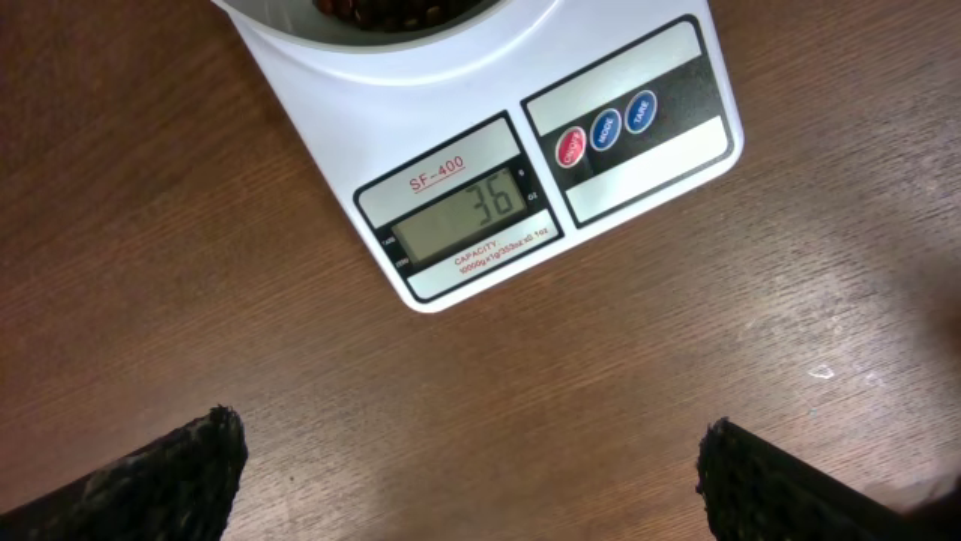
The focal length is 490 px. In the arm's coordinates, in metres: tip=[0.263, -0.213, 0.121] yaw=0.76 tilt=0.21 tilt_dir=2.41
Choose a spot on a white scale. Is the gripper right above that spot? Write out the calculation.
White scale: pixel (496, 166)
Where the gripper would land: (484, 284)
Error right in the picture ≈ 0.004 m
Error up in the picture ≈ 0.049 m
Picture right, in the arm's axes = (cos(yaw), sin(yaw)) = (cos(0.76), sin(0.76)) = (0.725, 0.689)
Picture up, in the arm's axes = (-sin(yaw), cos(yaw)) = (-0.689, 0.725)
Move = error right × picture right + error up × picture up = 0.004 × (0.725, 0.689) + 0.049 × (-0.689, 0.725) = (-0.031, 0.038) m
Target = tip + move = (0.263, -0.213) + (-0.031, 0.038) = (0.232, -0.175) m
Length of the move = √((-0.031)² + 0.038²) = 0.049 m
Lined up (within 0.02 m)? 0.049 ≥ 0.02, so no
